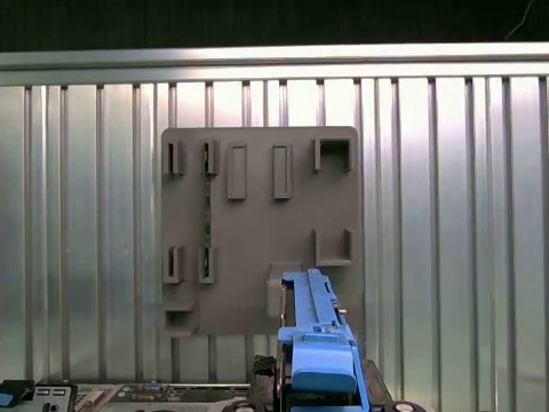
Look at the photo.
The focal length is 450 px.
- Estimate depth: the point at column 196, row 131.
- 47.4 centimetres.
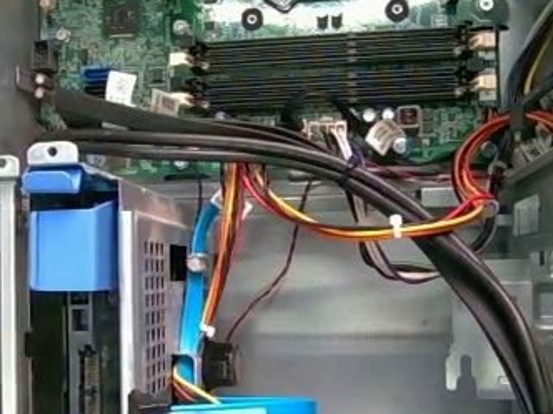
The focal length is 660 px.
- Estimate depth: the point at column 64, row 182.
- 20.4 centimetres.
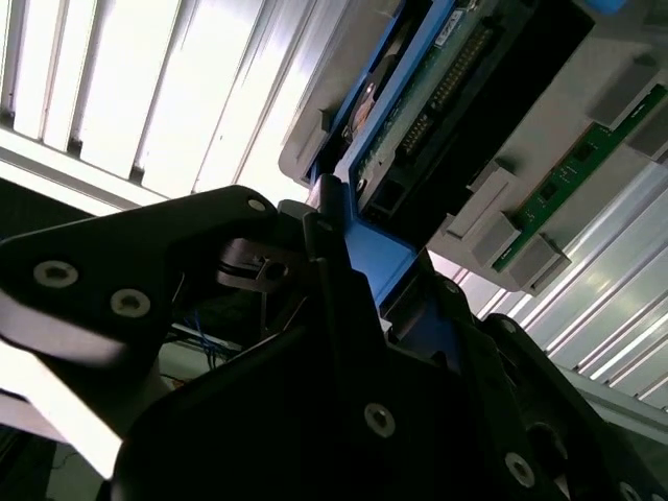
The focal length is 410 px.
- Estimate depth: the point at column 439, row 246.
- 29.1 centimetres.
